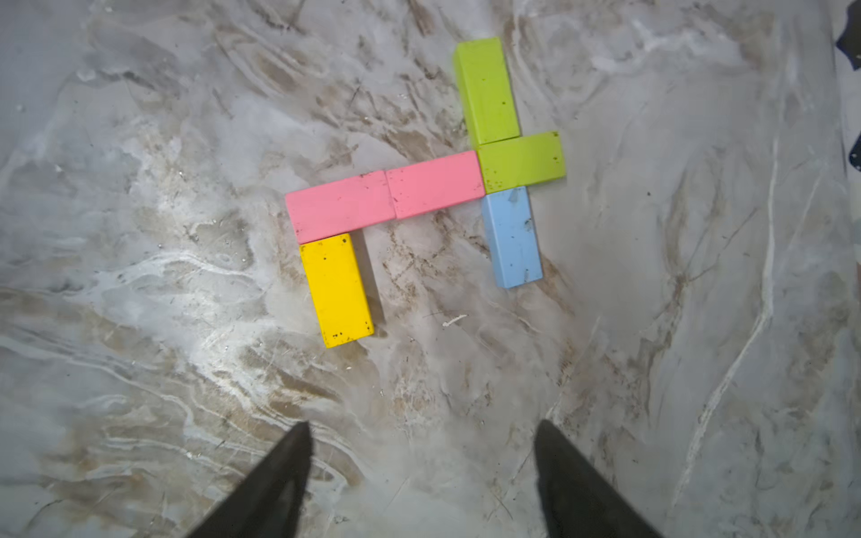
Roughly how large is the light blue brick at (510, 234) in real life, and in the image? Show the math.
Real span ≈ 6.0 cm
Edges: (502, 191), (520, 284)
Span in pixels = √((520 − 502)² + (284 − 191)²) = 95 px
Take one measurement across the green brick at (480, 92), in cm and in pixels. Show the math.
Real span ≈ 3.3 cm
Edges: (461, 97), (510, 86)
Span in pixels = √((510 − 461)² + (97 − 86)²) = 50 px
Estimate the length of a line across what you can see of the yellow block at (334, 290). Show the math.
Real span ≈ 3.0 cm
Edges: (312, 297), (362, 283)
Span in pixels = √((362 − 312)² + (297 − 283)²) = 52 px
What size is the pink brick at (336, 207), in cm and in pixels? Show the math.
Real span ≈ 5.9 cm
Edges: (291, 219), (389, 194)
Span in pixels = √((389 − 291)² + (219 − 194)²) = 101 px
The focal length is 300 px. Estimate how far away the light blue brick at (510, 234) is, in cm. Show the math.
Depth = focal length × real span / span in pixels = 300 × 6.0 / 95 = 18.9 cm
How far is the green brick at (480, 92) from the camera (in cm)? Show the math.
Depth = focal length × real span / span in pixels = 300 × 3.3 / 50 = 19.8 cm
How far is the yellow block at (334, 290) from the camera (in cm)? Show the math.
Depth = focal length × real span / span in pixels = 300 × 3.0 / 52 = 17.3 cm
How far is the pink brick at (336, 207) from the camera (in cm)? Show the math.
Depth = focal length × real span / span in pixels = 300 × 5.9 / 101 = 17.5 cm
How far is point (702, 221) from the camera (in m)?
0.248
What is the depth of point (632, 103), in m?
0.231
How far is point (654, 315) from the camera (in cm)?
24.4
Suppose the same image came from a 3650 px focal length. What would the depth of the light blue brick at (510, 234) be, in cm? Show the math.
Depth = focal length × real span / span in pixels = 3650 × 6.0 / 95 = 230.5 cm
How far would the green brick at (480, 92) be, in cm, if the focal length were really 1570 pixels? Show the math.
Depth = focal length × real span / span in pixels = 1570 × 3.3 / 50 = 103.6 cm
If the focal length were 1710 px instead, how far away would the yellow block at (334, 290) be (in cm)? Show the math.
Depth = focal length × real span / span in pixels = 1710 × 3.0 / 52 = 98.7 cm
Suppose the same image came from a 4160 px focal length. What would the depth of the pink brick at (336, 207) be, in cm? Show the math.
Depth = focal length × real span / span in pixels = 4160 × 5.9 / 101 = 243.0 cm
